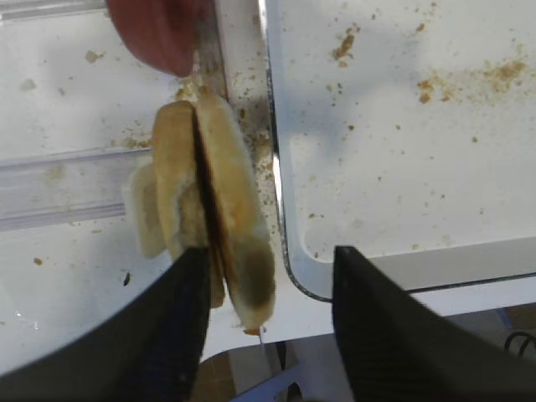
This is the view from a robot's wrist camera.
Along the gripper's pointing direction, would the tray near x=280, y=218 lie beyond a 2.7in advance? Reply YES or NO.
YES

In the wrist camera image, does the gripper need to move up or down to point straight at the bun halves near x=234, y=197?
up

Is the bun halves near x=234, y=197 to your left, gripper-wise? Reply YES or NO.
YES

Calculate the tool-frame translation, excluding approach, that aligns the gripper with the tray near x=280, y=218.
right 0.2in, then down 0.9in

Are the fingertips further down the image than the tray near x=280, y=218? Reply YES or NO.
YES

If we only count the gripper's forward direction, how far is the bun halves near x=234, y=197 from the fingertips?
0.4in

